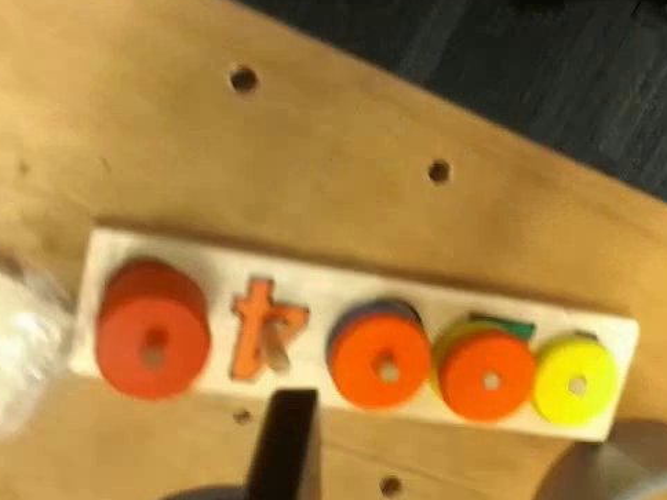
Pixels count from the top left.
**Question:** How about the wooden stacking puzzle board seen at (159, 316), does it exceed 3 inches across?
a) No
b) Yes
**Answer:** a

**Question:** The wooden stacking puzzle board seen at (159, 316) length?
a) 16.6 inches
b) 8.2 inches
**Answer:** b

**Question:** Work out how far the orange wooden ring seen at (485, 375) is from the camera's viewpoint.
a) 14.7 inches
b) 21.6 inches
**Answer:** a

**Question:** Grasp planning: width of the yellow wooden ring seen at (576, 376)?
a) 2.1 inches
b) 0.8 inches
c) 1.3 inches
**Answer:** c

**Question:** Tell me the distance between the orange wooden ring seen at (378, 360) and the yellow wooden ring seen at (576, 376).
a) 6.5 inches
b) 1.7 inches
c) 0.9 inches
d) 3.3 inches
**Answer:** d

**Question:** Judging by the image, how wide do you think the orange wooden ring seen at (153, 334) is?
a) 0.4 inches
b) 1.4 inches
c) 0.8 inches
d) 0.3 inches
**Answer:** b

